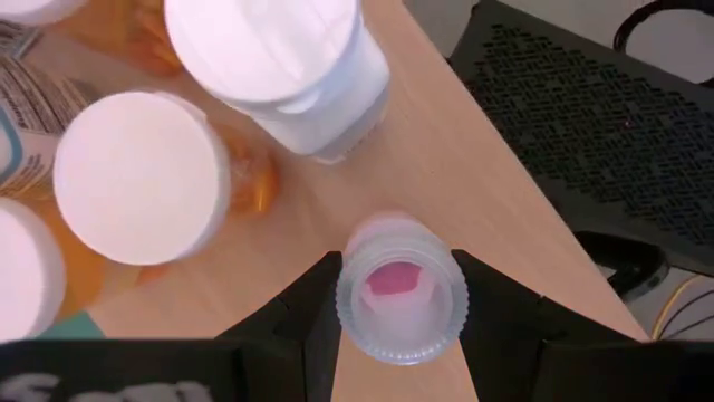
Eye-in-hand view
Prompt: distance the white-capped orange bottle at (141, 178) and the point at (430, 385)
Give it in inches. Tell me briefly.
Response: Just about 5.6 inches.

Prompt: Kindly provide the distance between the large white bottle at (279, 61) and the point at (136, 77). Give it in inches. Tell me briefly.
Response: It's about 4.9 inches.

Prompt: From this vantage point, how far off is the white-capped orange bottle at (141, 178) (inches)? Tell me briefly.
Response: I'd say 3.6 inches.

